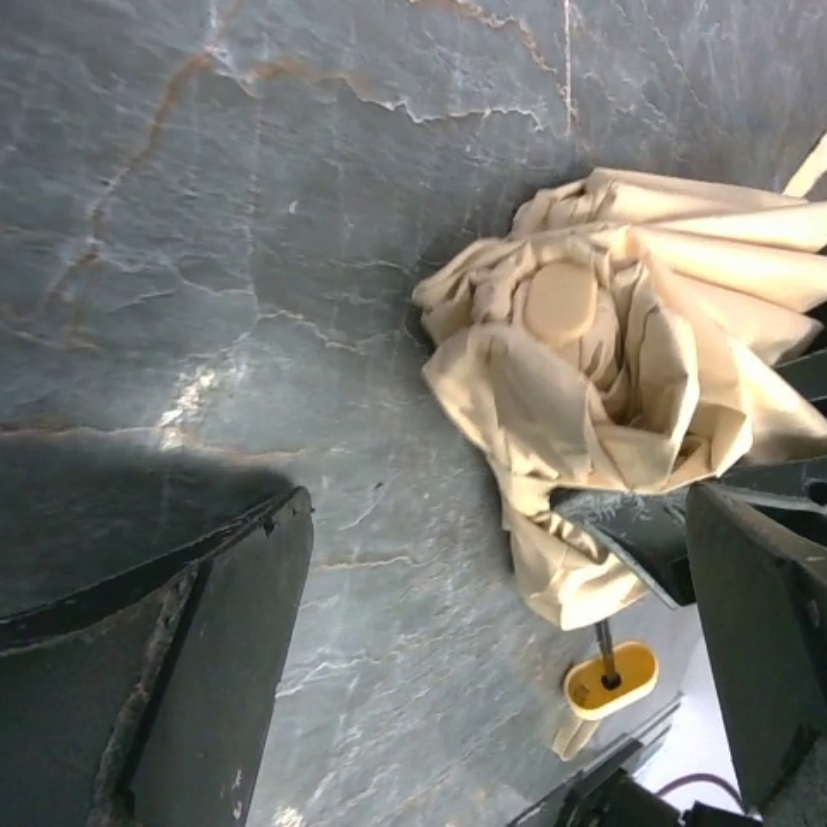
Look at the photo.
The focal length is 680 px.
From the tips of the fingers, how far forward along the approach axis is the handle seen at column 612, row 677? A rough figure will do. Approx. 0.05 meters.
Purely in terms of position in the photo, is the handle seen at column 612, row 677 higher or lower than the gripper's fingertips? Lower.
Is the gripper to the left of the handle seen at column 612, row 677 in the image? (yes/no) Yes.
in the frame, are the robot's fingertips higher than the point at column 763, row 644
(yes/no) Yes.
